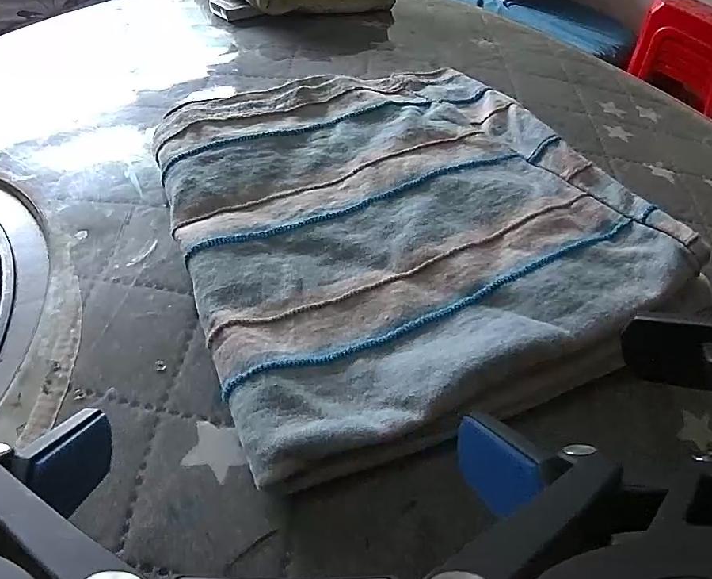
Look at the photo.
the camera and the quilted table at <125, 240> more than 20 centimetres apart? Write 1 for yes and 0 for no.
1
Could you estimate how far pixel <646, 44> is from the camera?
120.8 centimetres or so.
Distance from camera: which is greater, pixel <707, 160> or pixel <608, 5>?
It's pixel <608, 5>.
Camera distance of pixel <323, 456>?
Estimated at 17.1 centimetres.
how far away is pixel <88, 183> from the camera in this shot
About 28.5 centimetres from the camera.
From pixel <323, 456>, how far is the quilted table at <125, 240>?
Best guess: 14.4 centimetres.
